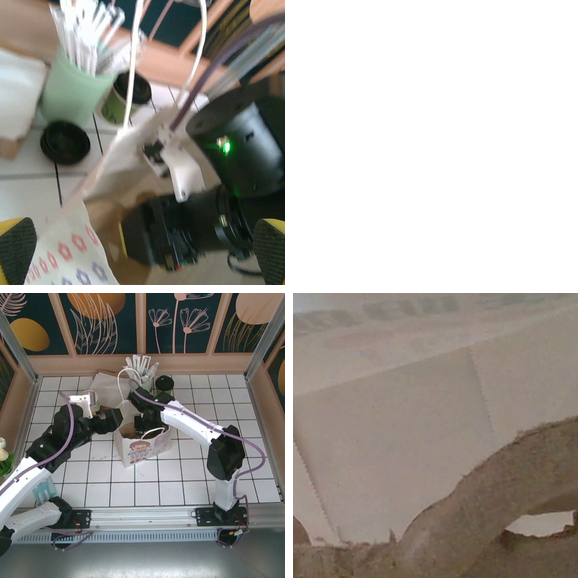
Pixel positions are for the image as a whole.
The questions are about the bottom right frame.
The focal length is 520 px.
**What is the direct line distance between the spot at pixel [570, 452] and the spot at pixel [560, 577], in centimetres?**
4.2

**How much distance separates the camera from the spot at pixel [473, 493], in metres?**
0.070

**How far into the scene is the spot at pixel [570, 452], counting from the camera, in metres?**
0.073

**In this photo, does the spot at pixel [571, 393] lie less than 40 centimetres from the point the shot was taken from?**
Yes.

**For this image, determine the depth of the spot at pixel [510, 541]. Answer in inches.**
4.0

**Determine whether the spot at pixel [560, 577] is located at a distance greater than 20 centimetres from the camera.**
No.

